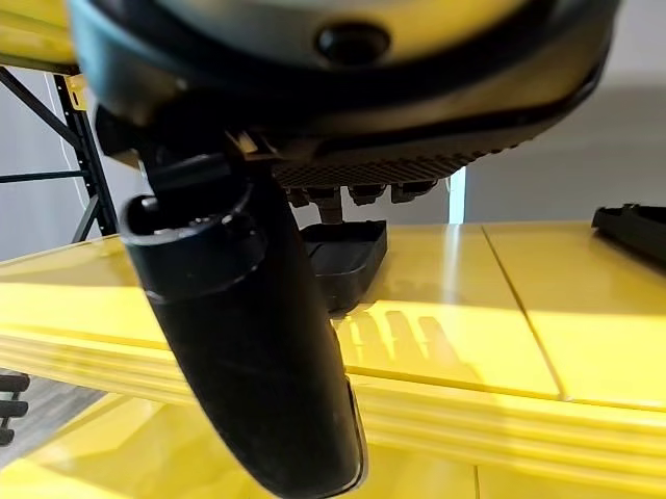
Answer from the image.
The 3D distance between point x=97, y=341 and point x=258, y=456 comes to 25 cm.
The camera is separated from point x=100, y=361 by 25 cm.
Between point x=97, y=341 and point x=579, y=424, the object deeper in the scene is point x=97, y=341.
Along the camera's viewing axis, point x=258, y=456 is 7 cm out.
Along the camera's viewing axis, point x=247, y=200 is 6 cm out.
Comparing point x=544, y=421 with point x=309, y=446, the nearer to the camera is point x=309, y=446.
